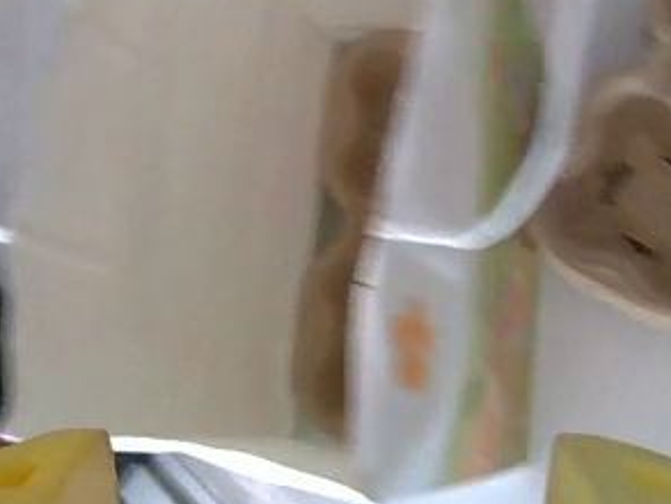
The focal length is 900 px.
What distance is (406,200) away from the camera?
0.236 m

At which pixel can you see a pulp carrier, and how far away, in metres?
[330, 271], 0.454 metres

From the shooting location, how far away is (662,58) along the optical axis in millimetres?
401

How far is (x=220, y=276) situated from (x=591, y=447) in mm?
307

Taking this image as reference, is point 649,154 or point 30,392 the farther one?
point 649,154

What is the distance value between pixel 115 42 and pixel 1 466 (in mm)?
249

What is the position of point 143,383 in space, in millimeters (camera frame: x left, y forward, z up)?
(69, 326, -46)

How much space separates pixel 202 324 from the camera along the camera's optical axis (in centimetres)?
37.0

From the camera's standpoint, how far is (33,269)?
27.8 cm

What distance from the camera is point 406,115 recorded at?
0.773 feet

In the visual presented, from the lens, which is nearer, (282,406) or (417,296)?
(417,296)

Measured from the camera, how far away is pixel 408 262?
245mm

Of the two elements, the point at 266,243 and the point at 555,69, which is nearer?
the point at 266,243

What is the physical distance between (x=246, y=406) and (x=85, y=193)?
0.453ft

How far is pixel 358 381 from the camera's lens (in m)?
0.229

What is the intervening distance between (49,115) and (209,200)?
99 mm

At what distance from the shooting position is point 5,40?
0.617 m

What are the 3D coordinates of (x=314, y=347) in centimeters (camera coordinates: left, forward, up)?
(1.0, 45.1, -4.6)
